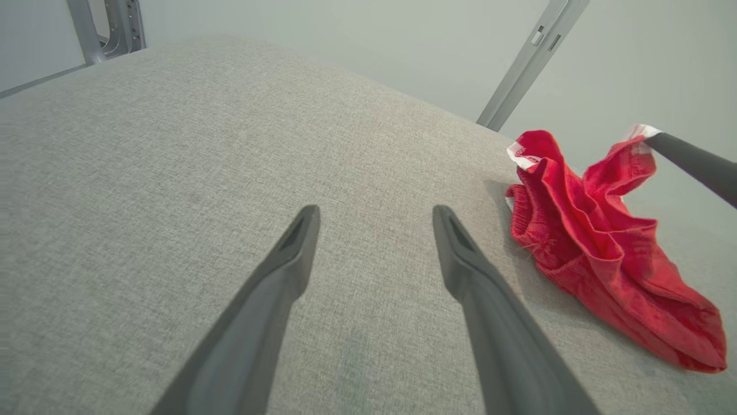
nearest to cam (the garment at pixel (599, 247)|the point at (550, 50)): garment at pixel (599, 247)
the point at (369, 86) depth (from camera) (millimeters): 394
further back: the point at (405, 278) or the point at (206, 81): point at (206, 81)
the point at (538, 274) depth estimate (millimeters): 220
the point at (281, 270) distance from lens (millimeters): 75
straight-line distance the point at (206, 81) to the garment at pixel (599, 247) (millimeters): 358
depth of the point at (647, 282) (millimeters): 174
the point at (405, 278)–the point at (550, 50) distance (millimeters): 694
